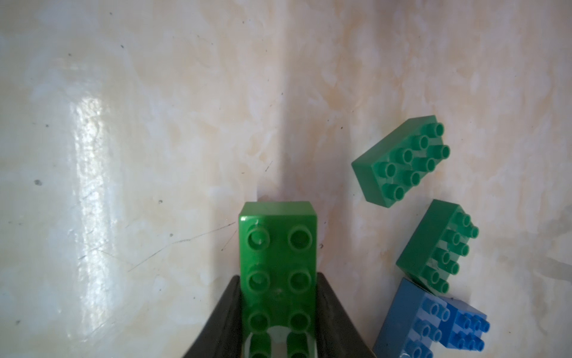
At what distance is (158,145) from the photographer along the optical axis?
0.100 m

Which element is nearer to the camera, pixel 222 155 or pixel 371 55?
pixel 222 155

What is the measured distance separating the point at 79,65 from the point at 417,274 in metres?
0.231

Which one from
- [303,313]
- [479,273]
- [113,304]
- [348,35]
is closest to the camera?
[303,313]

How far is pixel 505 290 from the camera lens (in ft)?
0.772

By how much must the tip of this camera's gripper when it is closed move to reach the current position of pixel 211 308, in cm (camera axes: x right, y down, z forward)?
(-4.0, 2.2, 2.1)

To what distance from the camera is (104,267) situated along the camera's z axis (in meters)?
0.096

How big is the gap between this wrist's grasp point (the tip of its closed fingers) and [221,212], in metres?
0.049

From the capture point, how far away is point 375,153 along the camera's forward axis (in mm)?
136

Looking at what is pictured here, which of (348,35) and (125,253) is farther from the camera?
(348,35)

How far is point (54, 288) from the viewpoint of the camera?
3.56 inches

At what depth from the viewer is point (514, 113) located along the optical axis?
0.208m

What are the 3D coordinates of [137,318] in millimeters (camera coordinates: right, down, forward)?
(-73, 69, 103)

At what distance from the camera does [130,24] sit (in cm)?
9.2

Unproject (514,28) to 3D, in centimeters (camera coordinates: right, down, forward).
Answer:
(22.9, -13.2, 19.5)

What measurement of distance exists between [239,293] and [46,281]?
0.088 m

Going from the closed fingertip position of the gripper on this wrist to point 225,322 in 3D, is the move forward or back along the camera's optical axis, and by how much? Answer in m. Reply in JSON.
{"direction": "back", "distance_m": 0.028}

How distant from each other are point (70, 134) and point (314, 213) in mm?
111

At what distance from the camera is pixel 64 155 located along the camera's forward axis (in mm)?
88

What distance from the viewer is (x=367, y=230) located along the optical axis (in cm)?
15.2

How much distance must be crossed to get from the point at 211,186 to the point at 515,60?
31.0 centimetres

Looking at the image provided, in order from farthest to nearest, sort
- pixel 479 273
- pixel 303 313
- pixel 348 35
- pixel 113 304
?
pixel 479 273 → pixel 348 35 → pixel 113 304 → pixel 303 313

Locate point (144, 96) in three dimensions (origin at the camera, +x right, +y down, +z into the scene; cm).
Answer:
(-6.5, -3.5, 9.6)

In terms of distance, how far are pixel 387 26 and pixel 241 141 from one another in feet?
0.429

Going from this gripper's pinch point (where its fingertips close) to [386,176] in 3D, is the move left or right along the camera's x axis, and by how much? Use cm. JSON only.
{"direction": "right", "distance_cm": 6.5}

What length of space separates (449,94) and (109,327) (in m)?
0.275
